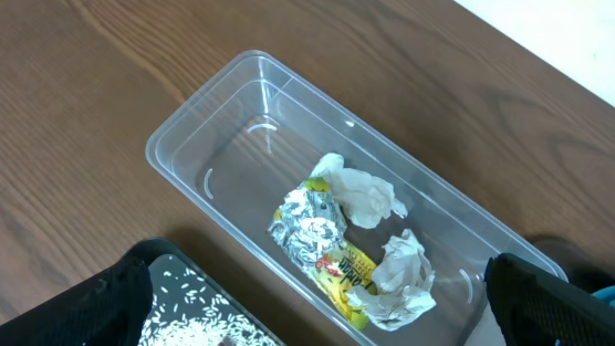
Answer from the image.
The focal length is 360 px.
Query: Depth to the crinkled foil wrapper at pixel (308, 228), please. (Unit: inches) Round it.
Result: Maybe 12 inches.
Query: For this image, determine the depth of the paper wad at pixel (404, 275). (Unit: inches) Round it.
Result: Close to 12 inches.
